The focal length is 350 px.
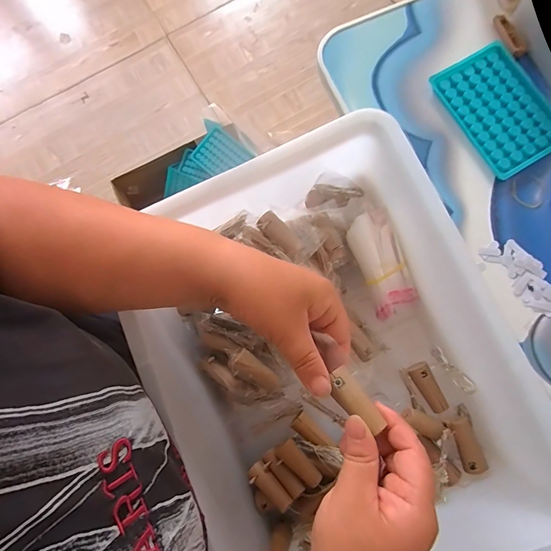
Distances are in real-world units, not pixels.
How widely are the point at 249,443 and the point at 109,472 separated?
0.667ft

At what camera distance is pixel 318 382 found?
0.239m

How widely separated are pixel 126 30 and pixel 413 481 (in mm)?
1273

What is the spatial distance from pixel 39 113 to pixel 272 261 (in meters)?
1.080

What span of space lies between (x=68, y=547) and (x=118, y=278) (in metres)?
0.153

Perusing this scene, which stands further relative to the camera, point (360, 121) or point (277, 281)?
point (360, 121)

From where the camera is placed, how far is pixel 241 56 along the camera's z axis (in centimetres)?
100.1

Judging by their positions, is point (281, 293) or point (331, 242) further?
point (331, 242)

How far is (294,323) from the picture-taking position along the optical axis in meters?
0.235

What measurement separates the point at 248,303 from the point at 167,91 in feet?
3.140

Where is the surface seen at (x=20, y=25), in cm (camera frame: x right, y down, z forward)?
(-73.2, -71.7, 103.4)

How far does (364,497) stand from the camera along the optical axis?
0.692ft

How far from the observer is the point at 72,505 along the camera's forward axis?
0.171 m

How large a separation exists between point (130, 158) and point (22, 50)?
451 millimetres

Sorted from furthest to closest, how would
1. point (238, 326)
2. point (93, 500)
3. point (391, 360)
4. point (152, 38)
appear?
point (152, 38), point (391, 360), point (238, 326), point (93, 500)

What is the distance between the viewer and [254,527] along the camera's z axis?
341 mm

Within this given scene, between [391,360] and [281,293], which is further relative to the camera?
[391,360]

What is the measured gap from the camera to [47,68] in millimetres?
1000

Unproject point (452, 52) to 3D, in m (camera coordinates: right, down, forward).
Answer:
(0.194, -0.243, 0.394)

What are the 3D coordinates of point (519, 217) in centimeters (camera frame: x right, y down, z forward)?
(24.4, -5.7, 35.4)

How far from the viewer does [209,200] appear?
1.062 ft

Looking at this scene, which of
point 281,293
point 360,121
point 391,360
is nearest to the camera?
point 281,293

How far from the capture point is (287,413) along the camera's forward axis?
37.1 cm
